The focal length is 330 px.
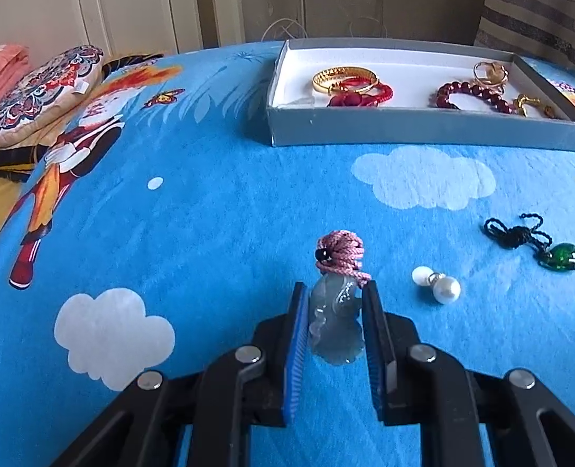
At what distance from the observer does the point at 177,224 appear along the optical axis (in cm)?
20.0

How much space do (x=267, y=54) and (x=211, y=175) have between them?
0.221 m

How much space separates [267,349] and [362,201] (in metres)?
0.134

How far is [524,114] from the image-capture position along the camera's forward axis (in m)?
0.235

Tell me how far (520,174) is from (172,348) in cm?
25.8

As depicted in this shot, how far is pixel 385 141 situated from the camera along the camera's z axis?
0.748ft

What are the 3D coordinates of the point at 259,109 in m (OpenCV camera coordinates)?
(-0.027, -0.110, 0.277)

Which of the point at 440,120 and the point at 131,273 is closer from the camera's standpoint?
the point at 131,273

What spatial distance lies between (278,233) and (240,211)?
0.103 ft

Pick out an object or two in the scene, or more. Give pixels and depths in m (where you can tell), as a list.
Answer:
- grey box (422,127): 0.214 m
- pink cord (341,254)
- pale grey-green jade pendant (336,319): 0.114 m
- patterned cushion (47,92)
- dark cord (517,236)

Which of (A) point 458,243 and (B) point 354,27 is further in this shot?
(B) point 354,27

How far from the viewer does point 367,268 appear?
166 mm

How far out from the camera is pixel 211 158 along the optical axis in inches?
9.40

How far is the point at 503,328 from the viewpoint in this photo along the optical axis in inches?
5.20

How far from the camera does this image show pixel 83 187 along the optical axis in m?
0.241

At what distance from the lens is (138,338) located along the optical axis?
15.4 centimetres

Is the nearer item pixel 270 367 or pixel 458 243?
pixel 270 367

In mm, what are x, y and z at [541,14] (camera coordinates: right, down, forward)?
(506, -452, 397)
